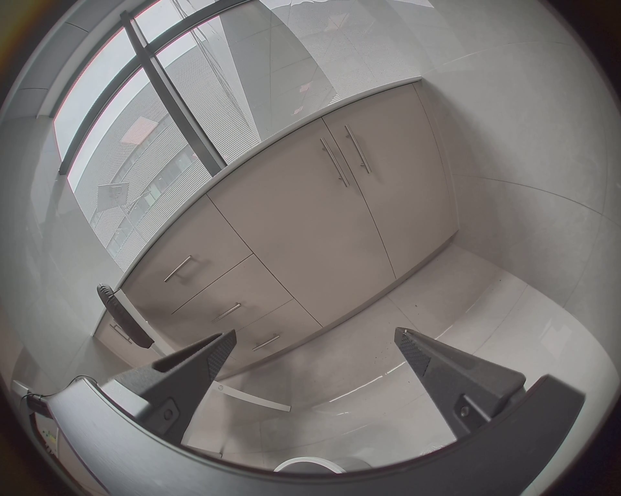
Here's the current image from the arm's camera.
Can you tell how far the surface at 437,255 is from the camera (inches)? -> Somewhere near 29.1 in.
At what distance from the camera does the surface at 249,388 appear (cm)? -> It's about 68.5 cm away.
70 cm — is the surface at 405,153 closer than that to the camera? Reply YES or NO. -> YES.
